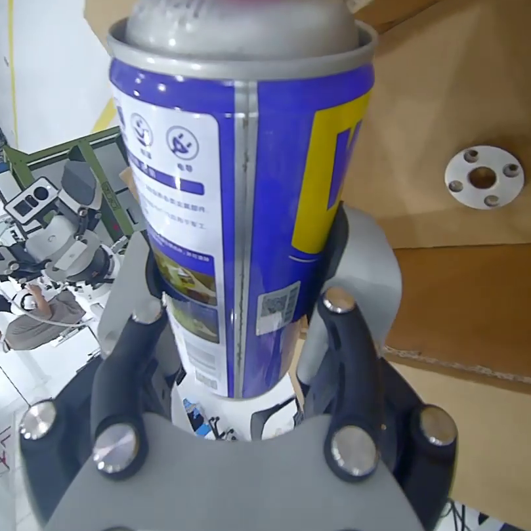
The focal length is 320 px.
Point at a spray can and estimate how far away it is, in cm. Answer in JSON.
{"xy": [239, 174], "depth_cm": 6.9}
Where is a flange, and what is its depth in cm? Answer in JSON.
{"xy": [483, 178], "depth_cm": 25.4}
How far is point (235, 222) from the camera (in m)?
0.078
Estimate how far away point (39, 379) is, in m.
5.389
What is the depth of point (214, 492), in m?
0.052
